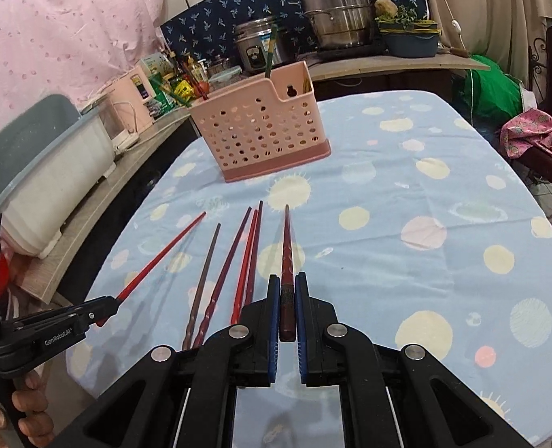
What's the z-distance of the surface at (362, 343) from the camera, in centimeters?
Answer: The camera is 7.0 centimeters from the surface at (362, 343).
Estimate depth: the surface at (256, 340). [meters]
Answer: 0.079 meters from the camera.
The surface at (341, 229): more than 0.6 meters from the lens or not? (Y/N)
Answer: N.
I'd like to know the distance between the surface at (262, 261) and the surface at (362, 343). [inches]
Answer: Straight line: 8.1 inches.
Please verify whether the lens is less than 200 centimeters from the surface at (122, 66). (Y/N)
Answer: Y.
